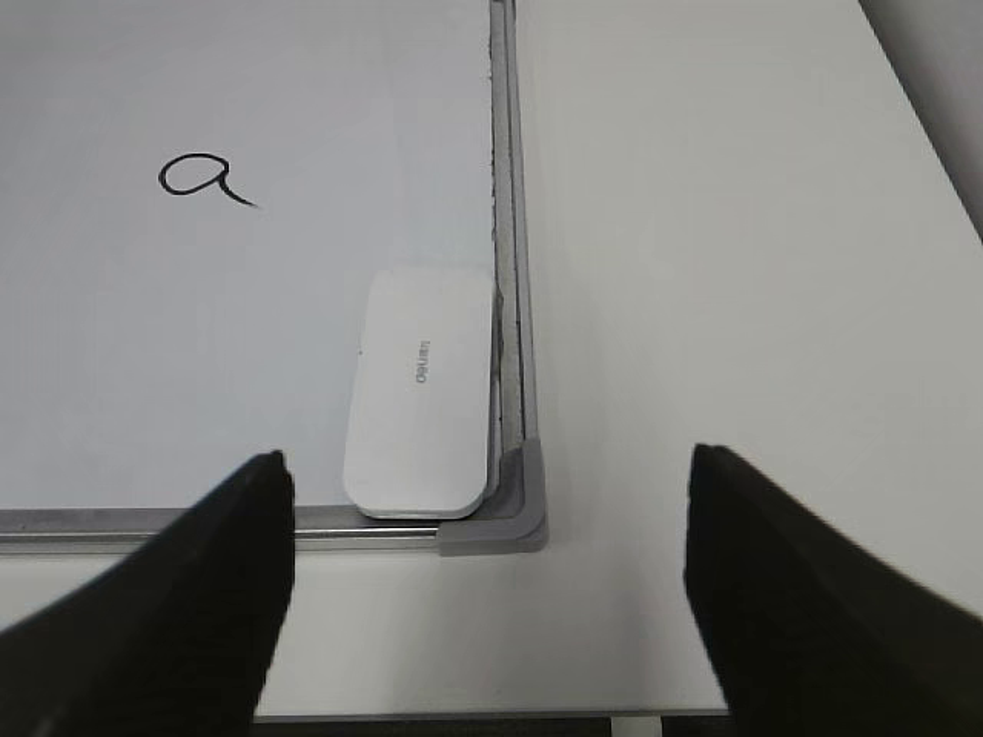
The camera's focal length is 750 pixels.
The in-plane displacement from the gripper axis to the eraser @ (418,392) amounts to 1.1 inches to the left and 3.5 inches down.
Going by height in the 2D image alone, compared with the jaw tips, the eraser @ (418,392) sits higher.
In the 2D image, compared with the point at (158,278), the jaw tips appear lower.
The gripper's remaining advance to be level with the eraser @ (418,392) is 7.8 inches.
